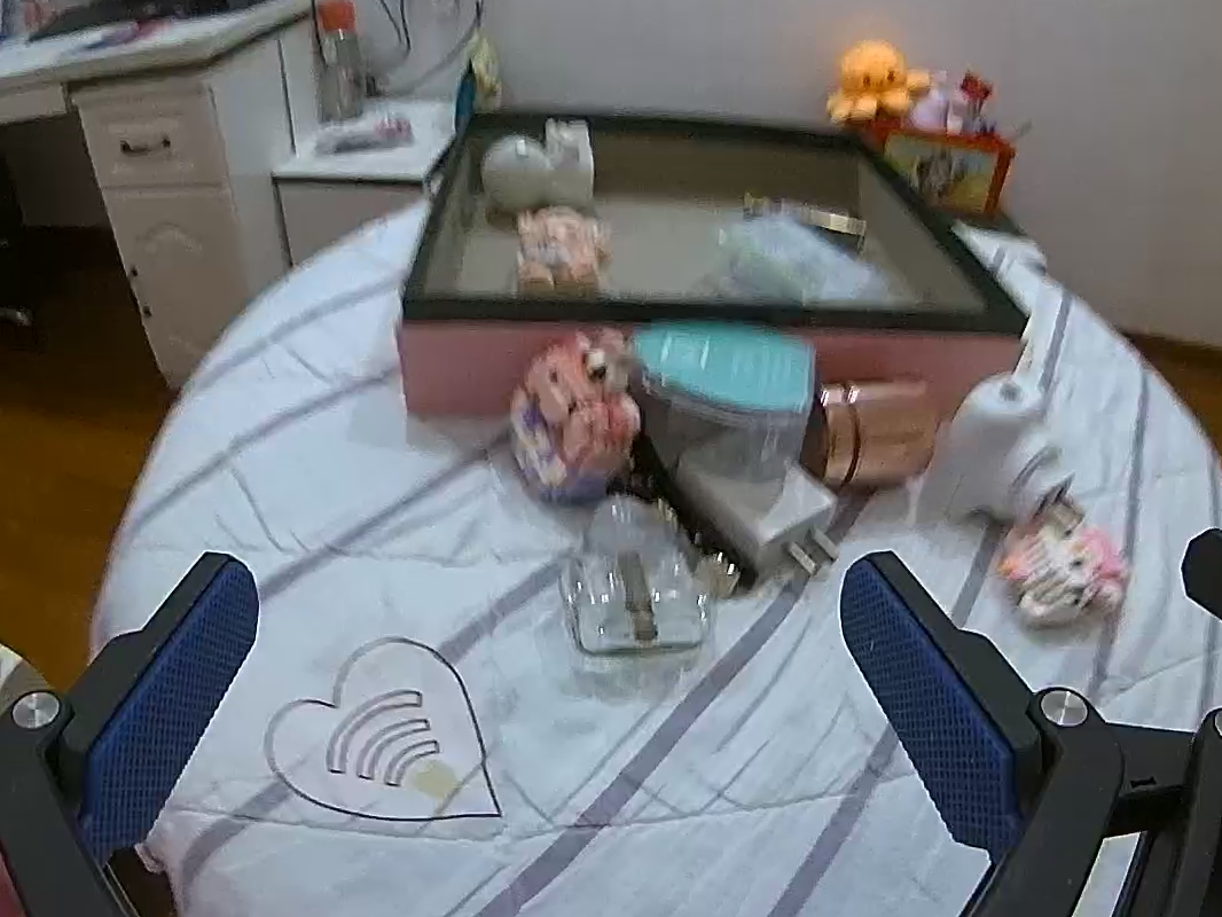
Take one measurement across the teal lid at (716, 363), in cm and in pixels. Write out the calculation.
Physical size ≈ 6.5 cm
Edge pixels: (634, 352), (814, 378)
Apparent size = sqrt((814 - 634)^2 + (378 - 352)^2) = 182 px
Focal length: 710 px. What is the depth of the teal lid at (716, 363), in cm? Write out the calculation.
Depth = focal length * physical size / apparent size = 710 * 6.5 / 182 = 25.4 cm
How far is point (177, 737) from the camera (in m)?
0.07
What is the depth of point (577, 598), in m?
0.22
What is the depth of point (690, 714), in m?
0.19
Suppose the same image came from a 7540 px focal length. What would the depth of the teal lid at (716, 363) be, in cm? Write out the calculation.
Depth = focal length * physical size / apparent size = 7540 * 6.5 / 182 = 269.3 cm
